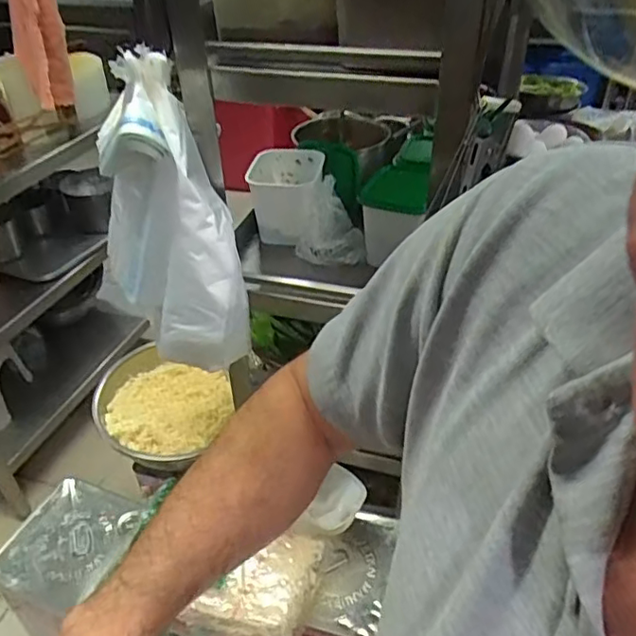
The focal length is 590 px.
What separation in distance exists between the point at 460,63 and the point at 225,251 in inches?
13.77

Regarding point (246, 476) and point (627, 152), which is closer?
point (627, 152)

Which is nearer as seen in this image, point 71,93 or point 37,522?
point 37,522

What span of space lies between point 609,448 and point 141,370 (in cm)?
126.6

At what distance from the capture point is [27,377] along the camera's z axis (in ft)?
5.477

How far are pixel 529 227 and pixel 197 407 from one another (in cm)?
109.2

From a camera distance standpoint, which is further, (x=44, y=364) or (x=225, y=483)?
(x=44, y=364)

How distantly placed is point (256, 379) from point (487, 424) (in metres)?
0.867

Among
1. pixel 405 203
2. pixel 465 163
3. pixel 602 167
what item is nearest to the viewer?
pixel 602 167

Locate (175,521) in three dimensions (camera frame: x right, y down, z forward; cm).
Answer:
(-8.4, 11.9, 34.8)

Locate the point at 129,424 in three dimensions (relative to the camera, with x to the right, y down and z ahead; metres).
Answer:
(-0.384, 0.217, 1.204)

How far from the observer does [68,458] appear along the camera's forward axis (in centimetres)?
167.9

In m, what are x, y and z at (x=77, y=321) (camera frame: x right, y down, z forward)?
(-0.762, 0.010, 1.873)

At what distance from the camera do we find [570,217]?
23.2 centimetres

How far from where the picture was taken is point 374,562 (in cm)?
107.4

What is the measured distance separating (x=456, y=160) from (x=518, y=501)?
1.680ft

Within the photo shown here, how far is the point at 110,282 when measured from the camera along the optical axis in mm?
2079

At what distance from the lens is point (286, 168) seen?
41.96 inches

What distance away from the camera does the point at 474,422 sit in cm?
24.6

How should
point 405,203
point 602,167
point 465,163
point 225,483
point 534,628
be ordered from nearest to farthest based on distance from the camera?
point 534,628 < point 602,167 < point 225,483 < point 465,163 < point 405,203

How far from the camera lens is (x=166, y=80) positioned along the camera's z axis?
2.386 feet

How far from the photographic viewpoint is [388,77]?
64.2 centimetres

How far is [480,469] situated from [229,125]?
28.72 inches
